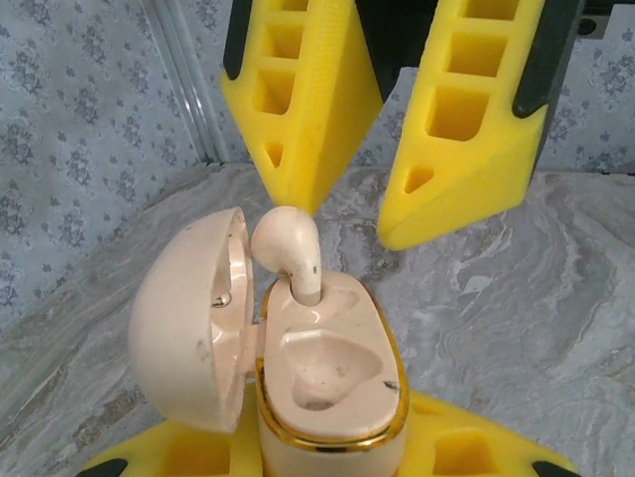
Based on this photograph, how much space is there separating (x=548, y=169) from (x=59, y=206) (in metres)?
0.68

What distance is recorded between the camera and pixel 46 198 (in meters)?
0.56

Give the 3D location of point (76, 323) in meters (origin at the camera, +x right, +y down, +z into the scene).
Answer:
(-0.272, 0.096, 0.493)

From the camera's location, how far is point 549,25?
7.3 cm

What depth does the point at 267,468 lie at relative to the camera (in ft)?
0.21

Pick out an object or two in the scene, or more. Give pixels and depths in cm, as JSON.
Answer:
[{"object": "bud", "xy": [284, 244], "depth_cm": 8.0}]

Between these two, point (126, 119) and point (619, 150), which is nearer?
point (619, 150)

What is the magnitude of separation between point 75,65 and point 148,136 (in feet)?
0.50

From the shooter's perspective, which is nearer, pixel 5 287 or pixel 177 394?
pixel 177 394

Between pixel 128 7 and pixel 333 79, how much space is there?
0.72 metres

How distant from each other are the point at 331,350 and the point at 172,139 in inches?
30.07

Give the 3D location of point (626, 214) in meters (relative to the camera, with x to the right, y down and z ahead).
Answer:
(0.348, -0.027, 0.499)

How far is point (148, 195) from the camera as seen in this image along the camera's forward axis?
724 mm

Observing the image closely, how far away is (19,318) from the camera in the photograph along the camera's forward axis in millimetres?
533

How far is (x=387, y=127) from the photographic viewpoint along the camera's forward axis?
69.5 cm

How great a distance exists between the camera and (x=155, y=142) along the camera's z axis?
2.400 ft

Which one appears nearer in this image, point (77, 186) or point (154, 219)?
point (77, 186)

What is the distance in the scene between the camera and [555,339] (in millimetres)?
383
